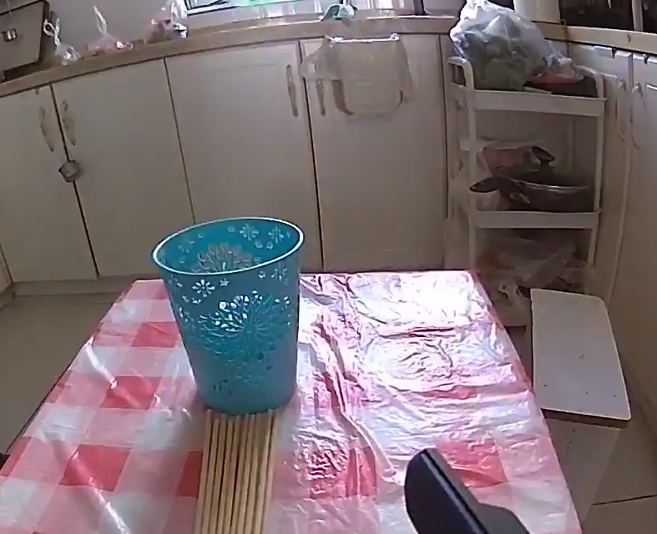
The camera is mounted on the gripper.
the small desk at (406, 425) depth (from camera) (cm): 45.3
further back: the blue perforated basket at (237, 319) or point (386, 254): point (386, 254)
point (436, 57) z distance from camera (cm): 126.3
